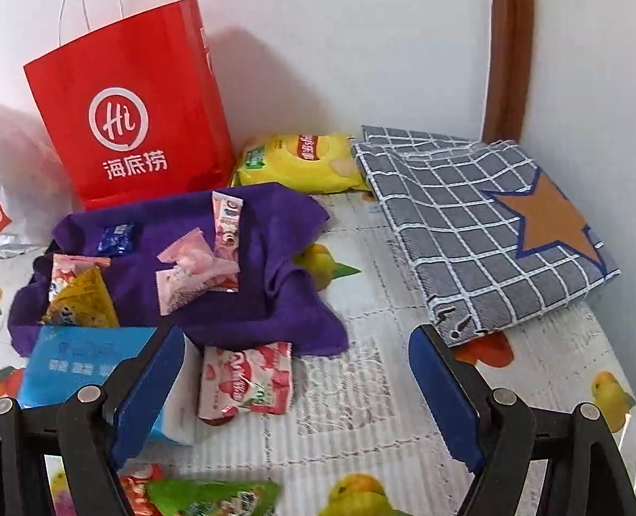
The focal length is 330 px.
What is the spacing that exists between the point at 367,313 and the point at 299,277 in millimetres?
70

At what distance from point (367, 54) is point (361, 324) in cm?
38.7

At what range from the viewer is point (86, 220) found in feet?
1.288

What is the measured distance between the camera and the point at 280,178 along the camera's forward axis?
0.413 metres

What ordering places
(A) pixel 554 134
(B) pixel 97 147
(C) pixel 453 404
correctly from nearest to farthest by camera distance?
(C) pixel 453 404 < (B) pixel 97 147 < (A) pixel 554 134

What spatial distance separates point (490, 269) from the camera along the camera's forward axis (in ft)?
0.973

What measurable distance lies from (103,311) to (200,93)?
0.253 metres

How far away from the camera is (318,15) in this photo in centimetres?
37.6

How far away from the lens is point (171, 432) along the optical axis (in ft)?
0.623

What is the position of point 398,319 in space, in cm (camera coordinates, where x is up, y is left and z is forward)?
(-5.7, -7.4, 29.2)

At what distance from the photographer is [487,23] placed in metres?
0.395

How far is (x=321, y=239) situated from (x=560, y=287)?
0.268m

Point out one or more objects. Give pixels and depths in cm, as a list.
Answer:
- pink-and-white snack packet (246,382): 23.7 cm
- purple cloth (258,293): 31.5 cm

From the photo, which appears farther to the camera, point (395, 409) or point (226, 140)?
point (226, 140)

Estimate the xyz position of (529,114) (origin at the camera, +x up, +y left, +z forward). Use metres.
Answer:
(0.233, -0.362, 0.439)

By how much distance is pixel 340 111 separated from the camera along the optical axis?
1.586 feet

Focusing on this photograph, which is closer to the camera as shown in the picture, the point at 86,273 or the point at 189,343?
the point at 189,343

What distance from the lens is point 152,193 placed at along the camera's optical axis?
1.294 ft
